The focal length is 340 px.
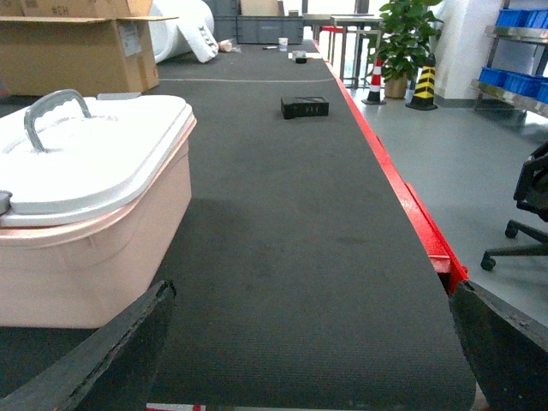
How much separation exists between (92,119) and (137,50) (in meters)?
0.961

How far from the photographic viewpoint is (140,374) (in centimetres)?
8.4

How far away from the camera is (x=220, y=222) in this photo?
1.726ft

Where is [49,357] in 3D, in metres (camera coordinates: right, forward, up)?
(-0.226, 0.332, -0.142)

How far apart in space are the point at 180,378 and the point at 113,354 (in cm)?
29.4

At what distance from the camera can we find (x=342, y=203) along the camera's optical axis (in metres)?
0.577

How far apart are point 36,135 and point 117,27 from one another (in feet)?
3.162

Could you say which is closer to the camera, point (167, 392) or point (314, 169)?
point (167, 392)

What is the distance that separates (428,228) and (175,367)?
393 millimetres

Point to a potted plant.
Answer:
[402,38]

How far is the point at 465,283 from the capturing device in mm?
92

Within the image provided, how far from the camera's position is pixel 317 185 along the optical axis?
2.084 feet

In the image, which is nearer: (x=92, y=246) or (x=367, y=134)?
(x=92, y=246)

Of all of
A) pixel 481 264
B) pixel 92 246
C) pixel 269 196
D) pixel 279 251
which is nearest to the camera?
pixel 92 246

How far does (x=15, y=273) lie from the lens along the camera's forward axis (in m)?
0.284

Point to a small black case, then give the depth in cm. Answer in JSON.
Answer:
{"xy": [306, 108], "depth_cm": 100.4}

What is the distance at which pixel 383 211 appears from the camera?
21.80 inches

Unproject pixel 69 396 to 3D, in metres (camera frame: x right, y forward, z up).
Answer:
(-0.038, 0.062, -0.034)

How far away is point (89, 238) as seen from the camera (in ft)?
0.887
